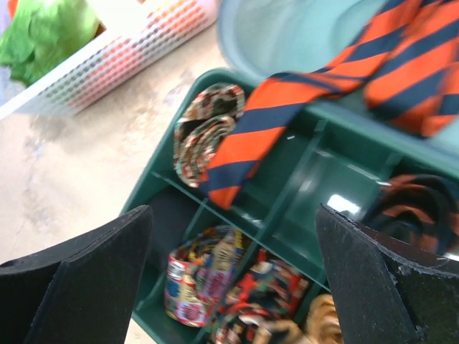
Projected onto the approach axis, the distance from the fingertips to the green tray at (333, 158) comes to 116 mm.
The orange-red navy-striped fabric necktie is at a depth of 253 mm.
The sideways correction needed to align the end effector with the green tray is 102 mm to the right.
